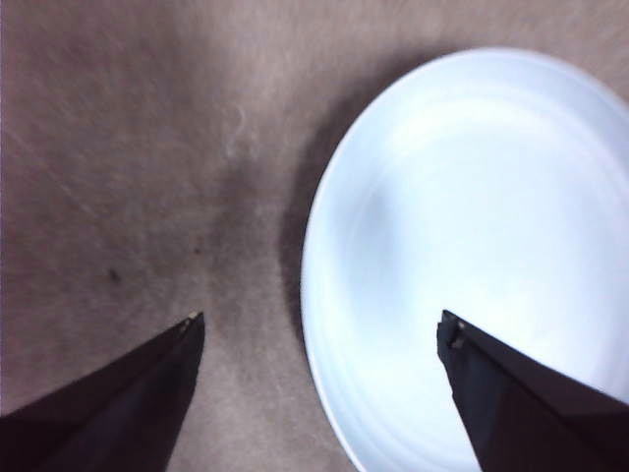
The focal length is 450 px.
1. Looking at the image, how far left or right of the fingertips is the plate @ (473, 197)?
Right 6.7 centimeters
2. Looking down the gripper's axis, how far ahead of the tips is the plate @ (473, 197)?
Roughly 9.0 centimeters
3. Looking through the gripper camera, what's the vertical distance between the gripper's aim line and the plate @ (473, 197)?
Up 1.7 centimeters
